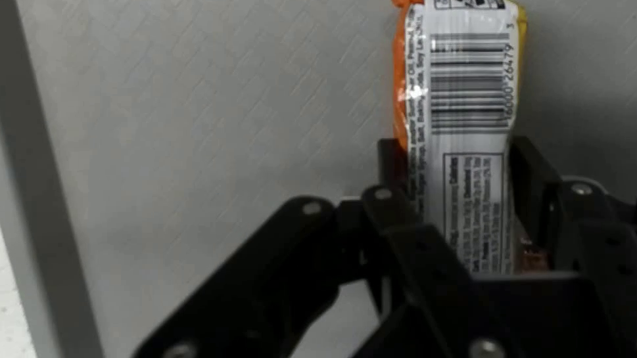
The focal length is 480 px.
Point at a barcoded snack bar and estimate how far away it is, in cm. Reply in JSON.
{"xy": [460, 34], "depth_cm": 15.2}
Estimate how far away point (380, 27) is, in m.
0.200
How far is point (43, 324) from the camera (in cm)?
21.2
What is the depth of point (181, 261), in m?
0.223
